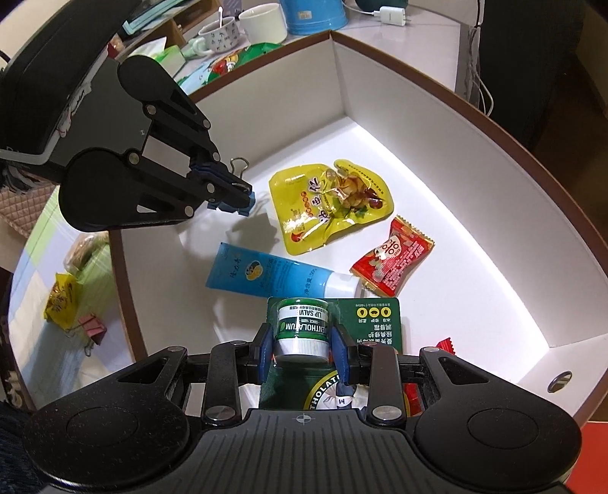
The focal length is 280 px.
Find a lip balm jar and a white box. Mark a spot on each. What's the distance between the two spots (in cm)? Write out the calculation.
Lip balm jar: at (303, 331), depth ≈ 13.4 cm
White box: at (342, 76), depth ≈ 25.0 cm
Gap across the image ≈ 23.3 cm
Depth gap = 25.0 − 13.4 = 11.6 cm
Distance = √(gap across the image² + depth gap²) = √(23.3² + 11.6²) = 26.0 cm
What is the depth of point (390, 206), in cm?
24.7
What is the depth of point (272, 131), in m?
0.284
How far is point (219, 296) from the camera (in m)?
0.257
